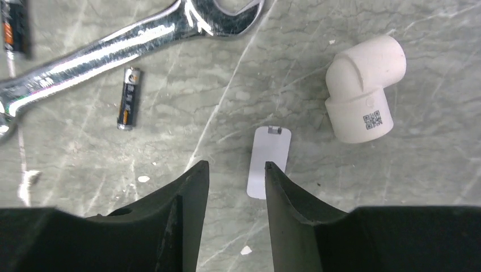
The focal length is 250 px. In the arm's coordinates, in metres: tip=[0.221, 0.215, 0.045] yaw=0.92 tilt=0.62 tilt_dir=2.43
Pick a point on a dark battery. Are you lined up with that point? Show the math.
Dark battery: pixel (17, 37)
Where the gripper would land if it went straight down: (235, 146)
Offset right in the image ≈ -0.132 m
Offset up in the image ≈ 0.077 m
Image right, in the arm's axes = (cos(yaw), sin(yaw)) = (cos(0.92), sin(0.92)) = (0.606, 0.796)
Image up, in the arm's axes = (-sin(yaw), cos(yaw)) = (-0.796, 0.606)
Move = offset right · image right + offset up · image up = -0.132 · (0.606, 0.796) + 0.077 · (-0.796, 0.606) = (-0.141, -0.058) m
New position = tip + move = (0.221, 0.215) + (-0.141, -0.058) = (0.080, 0.157) m
Distance to move = √((-0.141)² + (-0.058)²) = 0.152 m
Lined up (within 0.02 m)? 0.152 ≥ 0.02, so no
